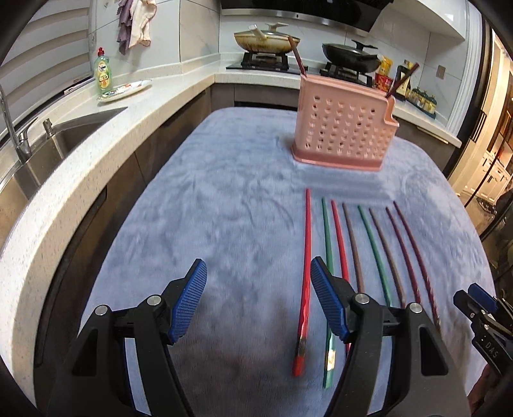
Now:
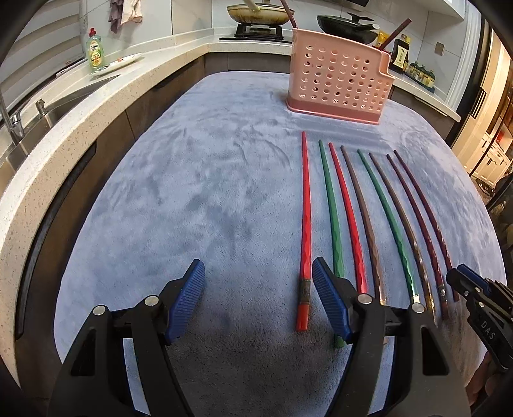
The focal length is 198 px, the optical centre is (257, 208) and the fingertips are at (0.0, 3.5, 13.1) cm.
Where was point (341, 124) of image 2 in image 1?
[344, 176]
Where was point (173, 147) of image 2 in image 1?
[183, 202]
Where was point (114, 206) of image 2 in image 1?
[130, 260]
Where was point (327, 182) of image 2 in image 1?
[327, 244]
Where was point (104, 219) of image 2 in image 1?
[121, 271]
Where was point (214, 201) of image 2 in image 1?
[225, 265]
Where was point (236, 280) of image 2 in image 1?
[245, 337]
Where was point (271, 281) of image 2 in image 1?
[274, 337]
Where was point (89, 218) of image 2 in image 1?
[105, 268]
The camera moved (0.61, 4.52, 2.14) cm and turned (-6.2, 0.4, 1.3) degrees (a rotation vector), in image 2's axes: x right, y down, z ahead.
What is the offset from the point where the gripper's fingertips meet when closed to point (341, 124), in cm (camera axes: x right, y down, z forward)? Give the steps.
In image 1: (344, 176)
Lens distortion: too large to triangulate
Depth by eye ≈ 28.4 cm
Right of the camera ≈ 14.0 cm
Down from the camera ≈ -13.7 cm
Offset = (right, down, depth) - fingertips = (14.0, -13.7, 28.4) - (0.0, 3.5, 13.1) = (14.0, -17.2, 15.3) cm
Would closing now pinch that exact spot? no
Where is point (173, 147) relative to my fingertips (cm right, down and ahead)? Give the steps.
In image 1: (183, 202)
Lens distortion: too large to triangulate
Depth by eye ≈ 23.1 cm
Right of the camera ≈ -10.8 cm
Down from the camera ≈ -7.8 cm
Offset = (right, down, depth) - fingertips = (-10.8, -7.8, 23.1) - (0.0, 3.5, 13.1) = (-10.8, -11.3, 10.0) cm
Would closing now pinch that exact spot? no
